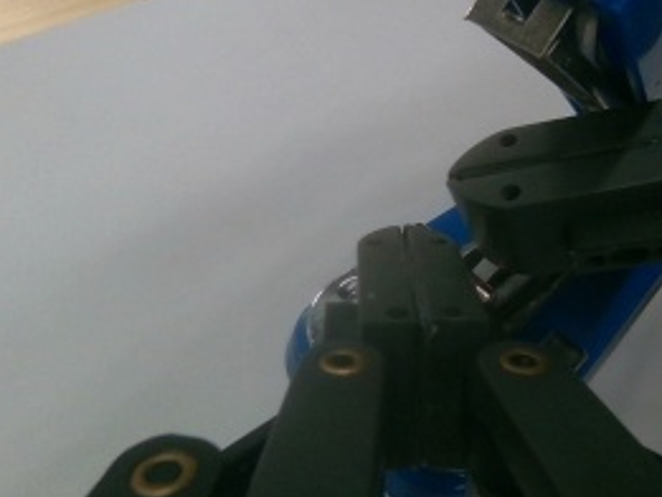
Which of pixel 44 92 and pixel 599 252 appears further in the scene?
pixel 44 92

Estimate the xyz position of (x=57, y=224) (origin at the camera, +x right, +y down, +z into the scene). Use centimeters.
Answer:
(-7.9, -0.7, 16.1)

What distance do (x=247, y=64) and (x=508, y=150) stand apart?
0.149 metres

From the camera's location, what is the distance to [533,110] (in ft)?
0.664

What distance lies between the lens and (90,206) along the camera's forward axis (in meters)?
0.166

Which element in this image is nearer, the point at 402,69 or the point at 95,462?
the point at 95,462

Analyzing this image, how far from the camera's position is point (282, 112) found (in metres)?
0.196

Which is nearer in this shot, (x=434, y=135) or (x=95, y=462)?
(x=95, y=462)

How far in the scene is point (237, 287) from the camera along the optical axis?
148 mm

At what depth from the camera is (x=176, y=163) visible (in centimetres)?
17.8

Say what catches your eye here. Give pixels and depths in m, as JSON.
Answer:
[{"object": "metal staple channel", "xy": [528, 13], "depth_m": 0.084}]

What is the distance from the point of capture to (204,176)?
0.175 m

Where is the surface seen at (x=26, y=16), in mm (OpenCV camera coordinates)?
(-151, -116, 273)

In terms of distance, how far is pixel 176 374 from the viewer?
132 mm

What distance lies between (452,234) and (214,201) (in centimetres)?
7.2

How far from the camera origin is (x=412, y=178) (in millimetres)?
177

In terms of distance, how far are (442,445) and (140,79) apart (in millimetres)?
186

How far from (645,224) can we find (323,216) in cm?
9.8
